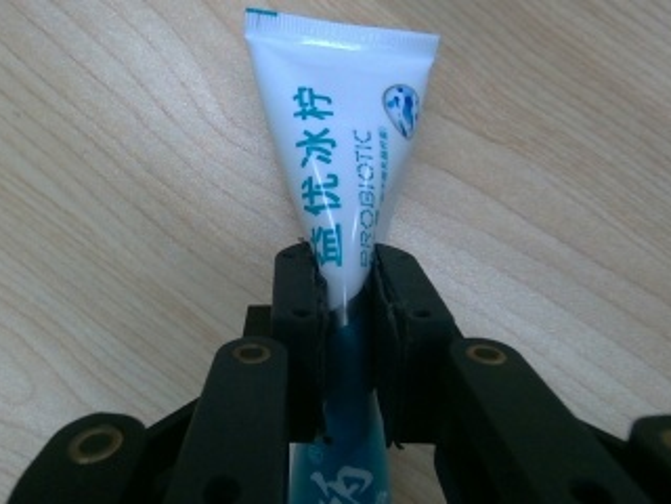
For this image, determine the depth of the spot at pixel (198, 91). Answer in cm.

12.7 cm.

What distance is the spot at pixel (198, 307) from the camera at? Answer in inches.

4.8 in.

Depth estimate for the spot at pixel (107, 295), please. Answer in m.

0.122 m.

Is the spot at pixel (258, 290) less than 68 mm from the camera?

No.

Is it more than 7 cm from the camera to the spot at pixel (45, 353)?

Yes.

